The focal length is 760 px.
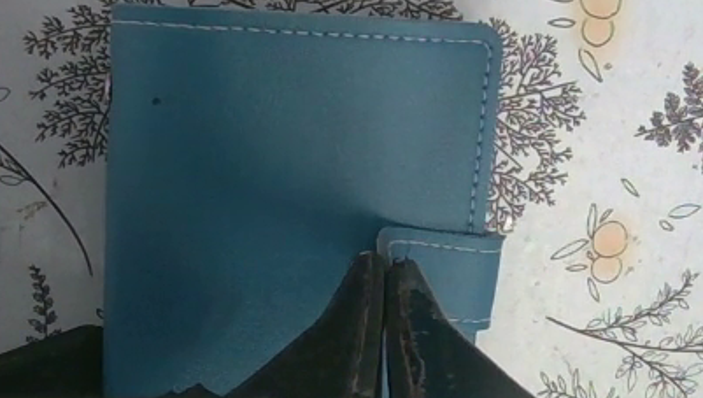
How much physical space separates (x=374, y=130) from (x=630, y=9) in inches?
2.85

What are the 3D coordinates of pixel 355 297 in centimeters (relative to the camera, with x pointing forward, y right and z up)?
(12.0, 0.1, -1.5)

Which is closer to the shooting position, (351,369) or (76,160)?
(351,369)

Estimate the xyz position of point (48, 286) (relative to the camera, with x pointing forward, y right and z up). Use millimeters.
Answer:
(162, -63, -18)

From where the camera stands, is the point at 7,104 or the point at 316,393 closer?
the point at 316,393

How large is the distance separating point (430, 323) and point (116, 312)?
2.93 inches

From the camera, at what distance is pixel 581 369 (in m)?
0.196

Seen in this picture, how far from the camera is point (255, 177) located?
0.149m

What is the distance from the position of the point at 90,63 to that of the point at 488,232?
0.089 meters

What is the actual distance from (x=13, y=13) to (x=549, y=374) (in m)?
0.149

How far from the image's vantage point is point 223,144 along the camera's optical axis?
0.482ft

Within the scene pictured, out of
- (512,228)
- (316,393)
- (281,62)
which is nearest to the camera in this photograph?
(316,393)

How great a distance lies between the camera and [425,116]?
5.97 inches

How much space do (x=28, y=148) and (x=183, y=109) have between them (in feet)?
0.114

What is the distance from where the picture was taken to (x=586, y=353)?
195 millimetres

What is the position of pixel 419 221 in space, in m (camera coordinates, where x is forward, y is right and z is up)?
(0.156, 0.014, -0.005)

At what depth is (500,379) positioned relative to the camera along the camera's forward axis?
8.7cm

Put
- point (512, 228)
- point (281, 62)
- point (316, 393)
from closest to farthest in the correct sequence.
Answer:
point (316, 393), point (281, 62), point (512, 228)

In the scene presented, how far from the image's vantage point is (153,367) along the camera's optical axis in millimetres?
157

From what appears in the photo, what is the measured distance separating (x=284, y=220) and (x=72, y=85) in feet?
0.164

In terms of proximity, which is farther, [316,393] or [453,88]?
[453,88]

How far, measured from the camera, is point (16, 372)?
0.491 feet

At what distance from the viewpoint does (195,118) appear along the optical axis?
14.5 centimetres
